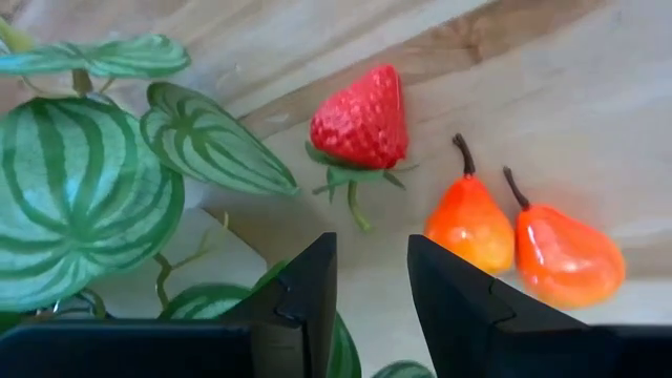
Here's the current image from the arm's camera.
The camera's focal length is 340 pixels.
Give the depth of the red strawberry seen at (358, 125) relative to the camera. 0.104 metres.
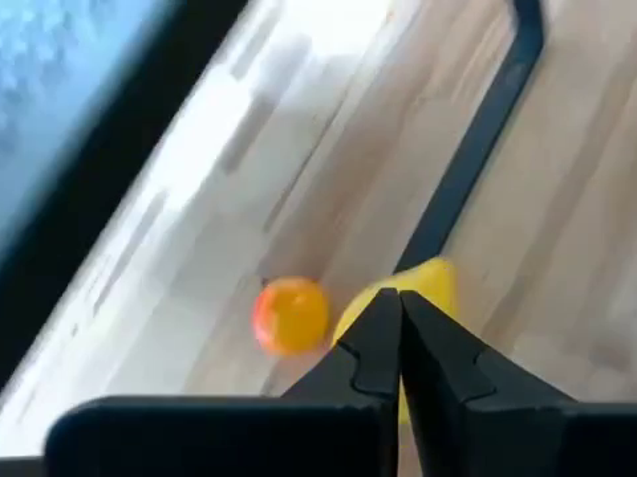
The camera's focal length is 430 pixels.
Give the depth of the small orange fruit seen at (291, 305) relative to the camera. 0.176 metres.
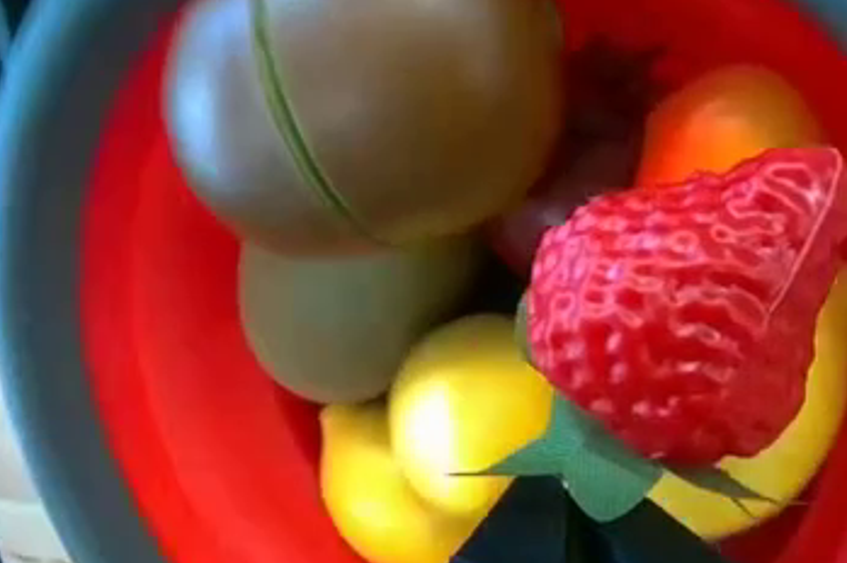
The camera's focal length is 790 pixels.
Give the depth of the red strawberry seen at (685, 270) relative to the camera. 0.082 metres.
